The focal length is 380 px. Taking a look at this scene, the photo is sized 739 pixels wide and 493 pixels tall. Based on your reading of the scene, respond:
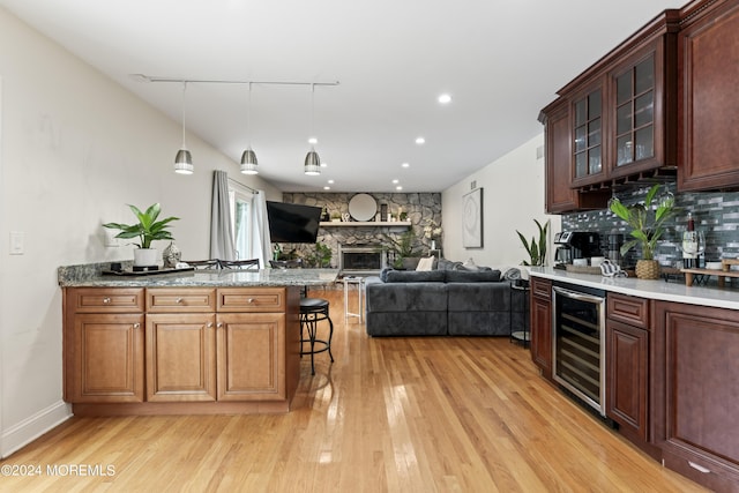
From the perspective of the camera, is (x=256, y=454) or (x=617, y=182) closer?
(x=256, y=454)

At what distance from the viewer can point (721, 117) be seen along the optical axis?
78.5 inches

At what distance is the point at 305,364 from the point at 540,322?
7.04ft

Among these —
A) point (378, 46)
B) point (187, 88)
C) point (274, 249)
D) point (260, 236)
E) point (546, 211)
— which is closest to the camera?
point (378, 46)

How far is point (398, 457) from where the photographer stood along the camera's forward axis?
2020 millimetres

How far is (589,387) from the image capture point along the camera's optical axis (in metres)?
2.48

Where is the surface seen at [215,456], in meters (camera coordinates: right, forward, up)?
(-0.83, 2.05, -1.14)

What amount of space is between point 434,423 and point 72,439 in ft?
7.18

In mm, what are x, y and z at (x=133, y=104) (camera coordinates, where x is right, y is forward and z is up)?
(-2061, 3305, 1239)

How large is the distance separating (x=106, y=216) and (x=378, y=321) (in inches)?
114

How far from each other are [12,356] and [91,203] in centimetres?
113

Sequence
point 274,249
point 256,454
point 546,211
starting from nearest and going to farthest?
point 256,454, point 546,211, point 274,249

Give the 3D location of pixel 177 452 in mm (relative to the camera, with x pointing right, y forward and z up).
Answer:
(-1067, 2102, -1141)

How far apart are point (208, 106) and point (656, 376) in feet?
13.1

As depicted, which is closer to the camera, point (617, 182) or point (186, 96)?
point (617, 182)

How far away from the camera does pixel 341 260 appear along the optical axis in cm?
979

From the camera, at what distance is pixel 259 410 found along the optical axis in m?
2.57

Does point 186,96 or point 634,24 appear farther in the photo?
point 186,96

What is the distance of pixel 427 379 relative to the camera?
10.4 ft

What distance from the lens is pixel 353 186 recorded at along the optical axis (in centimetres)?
873

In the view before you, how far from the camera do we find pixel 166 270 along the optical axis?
308 cm

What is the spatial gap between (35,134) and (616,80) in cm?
380

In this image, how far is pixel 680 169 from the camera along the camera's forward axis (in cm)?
223
